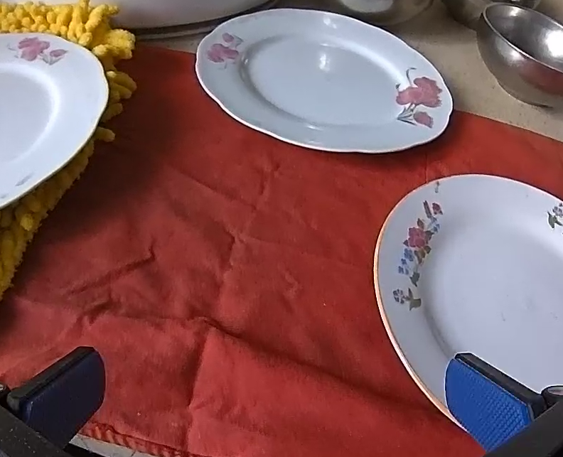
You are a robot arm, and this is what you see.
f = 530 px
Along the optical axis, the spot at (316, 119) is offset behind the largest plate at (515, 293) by 0.062 m.
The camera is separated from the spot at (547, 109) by 0.394 m.
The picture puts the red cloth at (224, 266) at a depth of 0.247 m.
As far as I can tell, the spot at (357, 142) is 0.301 m from the camera.
